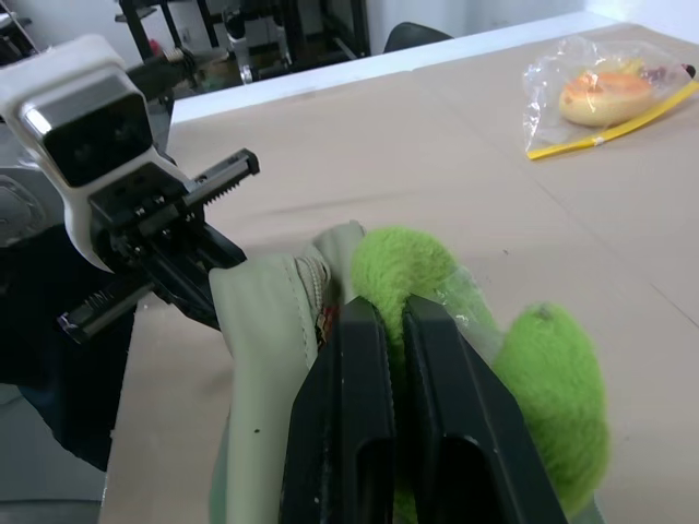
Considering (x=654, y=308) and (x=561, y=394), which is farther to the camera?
(x=654, y=308)

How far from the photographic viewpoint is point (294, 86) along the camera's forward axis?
0.719 metres

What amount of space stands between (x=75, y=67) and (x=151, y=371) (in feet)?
0.729

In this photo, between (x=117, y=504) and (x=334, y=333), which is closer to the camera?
(x=334, y=333)

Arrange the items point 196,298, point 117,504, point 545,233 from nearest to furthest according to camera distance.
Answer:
point 196,298
point 117,504
point 545,233

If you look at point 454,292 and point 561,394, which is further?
point 454,292

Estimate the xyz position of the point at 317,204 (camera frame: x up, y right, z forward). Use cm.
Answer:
(5.7, -2.7, 42.8)

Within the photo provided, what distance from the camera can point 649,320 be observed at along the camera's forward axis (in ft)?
0.897

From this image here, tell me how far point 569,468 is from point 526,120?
471 mm

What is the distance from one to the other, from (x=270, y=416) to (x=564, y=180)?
1.301 ft

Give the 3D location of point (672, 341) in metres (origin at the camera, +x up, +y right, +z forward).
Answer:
(-0.048, 0.200, 0.259)

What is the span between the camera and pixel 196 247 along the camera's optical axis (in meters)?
0.192

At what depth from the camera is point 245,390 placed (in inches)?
3.75

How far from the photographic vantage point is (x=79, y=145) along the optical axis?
0.157m

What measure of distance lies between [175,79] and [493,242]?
266 mm

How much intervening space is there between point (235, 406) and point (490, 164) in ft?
1.338

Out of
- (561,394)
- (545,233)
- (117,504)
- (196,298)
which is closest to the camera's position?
(561,394)

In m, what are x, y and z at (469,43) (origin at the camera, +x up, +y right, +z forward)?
(0.389, 0.221, 0.757)

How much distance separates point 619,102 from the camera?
435mm

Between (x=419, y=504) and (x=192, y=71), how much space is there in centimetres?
18.5

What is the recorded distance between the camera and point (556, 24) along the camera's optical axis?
765mm

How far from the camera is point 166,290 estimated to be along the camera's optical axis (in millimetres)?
178

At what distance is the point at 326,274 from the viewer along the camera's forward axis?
0.409 ft
